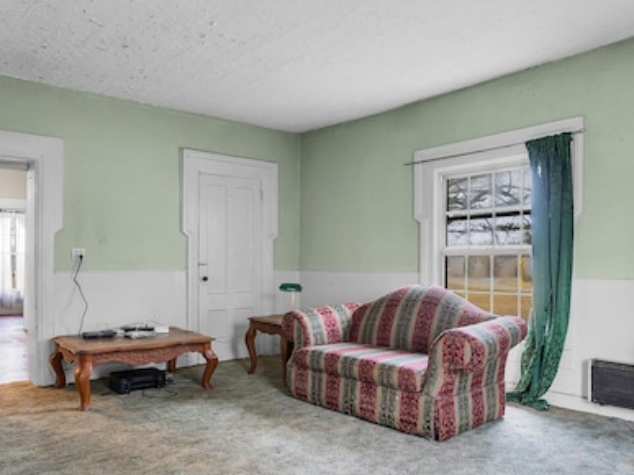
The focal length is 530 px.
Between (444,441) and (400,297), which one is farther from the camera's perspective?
(400,297)

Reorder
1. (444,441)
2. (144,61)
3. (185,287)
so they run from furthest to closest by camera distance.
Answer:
(185,287)
(144,61)
(444,441)

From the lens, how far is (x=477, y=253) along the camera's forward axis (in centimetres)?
461

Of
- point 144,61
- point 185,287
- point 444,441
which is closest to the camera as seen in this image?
point 444,441

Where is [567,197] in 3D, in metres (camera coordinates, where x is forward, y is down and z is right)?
(3.90, -0.27, 1.77)

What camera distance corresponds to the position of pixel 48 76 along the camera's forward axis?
4.28 m

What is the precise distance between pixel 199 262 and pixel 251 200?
0.95m

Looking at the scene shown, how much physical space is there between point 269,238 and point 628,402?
3.69m

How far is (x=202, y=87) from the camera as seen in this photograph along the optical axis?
4614 millimetres

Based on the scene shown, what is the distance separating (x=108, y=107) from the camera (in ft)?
15.9

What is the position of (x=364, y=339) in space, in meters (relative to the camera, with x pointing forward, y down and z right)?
(4.14, 0.81, 0.37)

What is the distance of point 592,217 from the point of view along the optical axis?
3.86 metres

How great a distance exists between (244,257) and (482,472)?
11.9 ft

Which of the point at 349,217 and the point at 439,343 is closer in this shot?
the point at 439,343

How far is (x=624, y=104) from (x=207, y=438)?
11.5 feet

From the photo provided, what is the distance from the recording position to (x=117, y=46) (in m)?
3.73

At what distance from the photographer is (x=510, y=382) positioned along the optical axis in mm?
4256

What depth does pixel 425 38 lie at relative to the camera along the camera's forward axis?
3.67 metres

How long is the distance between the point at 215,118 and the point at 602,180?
141 inches

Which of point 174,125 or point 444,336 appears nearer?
point 444,336

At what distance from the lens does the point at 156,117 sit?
513cm

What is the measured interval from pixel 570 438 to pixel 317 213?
3.52 m

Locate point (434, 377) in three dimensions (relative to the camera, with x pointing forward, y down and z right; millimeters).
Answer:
(3118, 834, 693)
